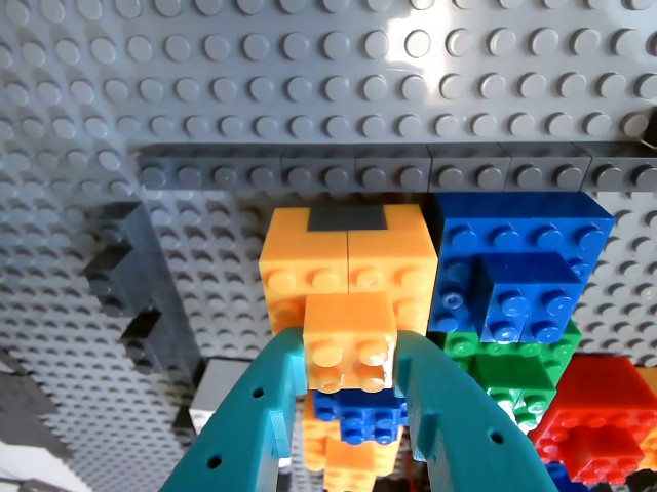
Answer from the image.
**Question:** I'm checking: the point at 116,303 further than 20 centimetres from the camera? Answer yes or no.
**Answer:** no

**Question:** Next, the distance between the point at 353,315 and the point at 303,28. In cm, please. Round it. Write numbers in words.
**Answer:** five centimetres

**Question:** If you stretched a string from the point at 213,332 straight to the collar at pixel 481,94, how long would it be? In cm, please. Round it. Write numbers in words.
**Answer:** not found

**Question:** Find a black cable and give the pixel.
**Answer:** not in frame

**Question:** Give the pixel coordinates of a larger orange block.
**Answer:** 348,264

